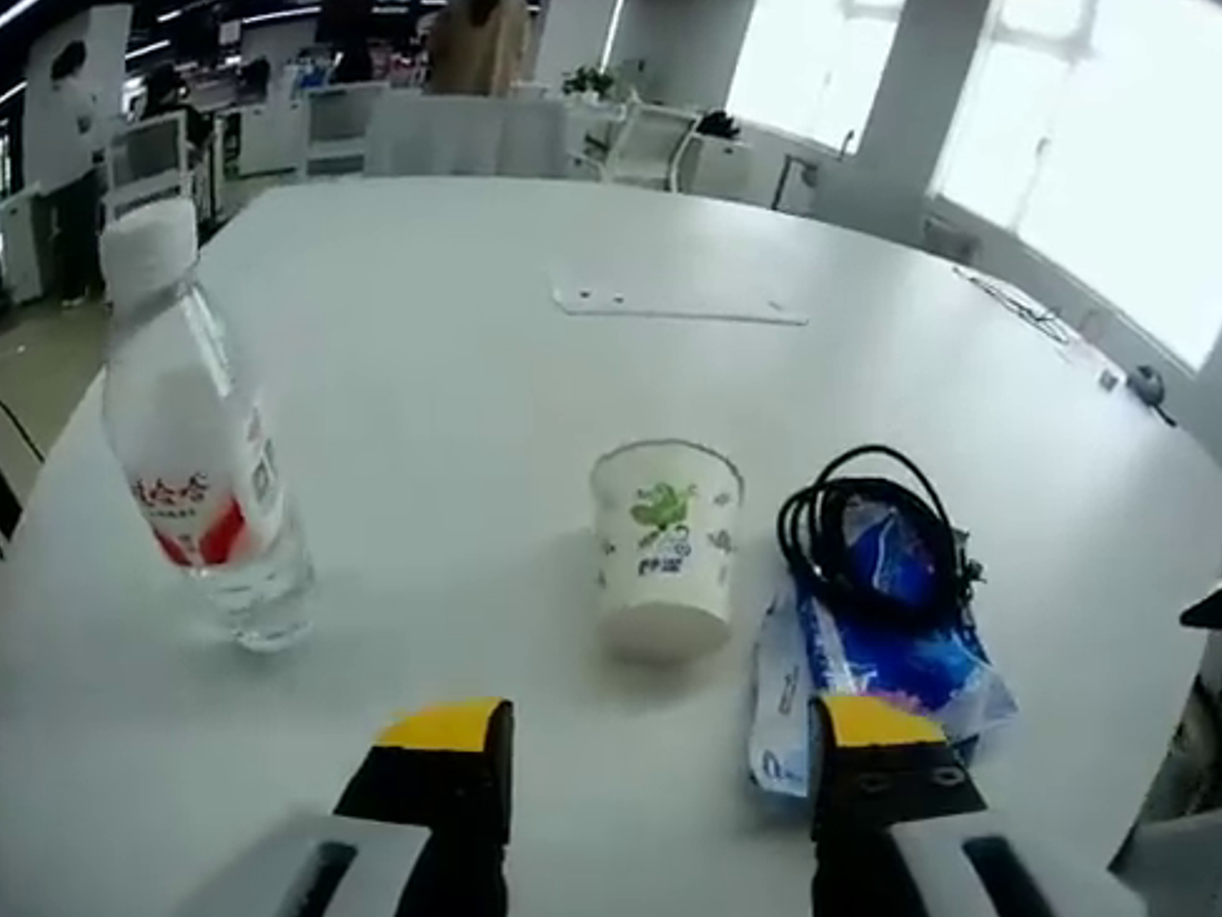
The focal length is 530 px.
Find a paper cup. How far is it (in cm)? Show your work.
Position in the image: (664, 494)
Edge pixels: (667, 439), (667, 662)
Size in pixels = 662 - 439 = 223 px
True size ≈ 9.7 cm
Depth = focal length × true size / size in pixels = 530 × 9.7 / 223 = 23.1 cm
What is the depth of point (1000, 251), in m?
2.107
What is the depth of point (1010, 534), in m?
0.361
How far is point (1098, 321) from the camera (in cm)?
139.2
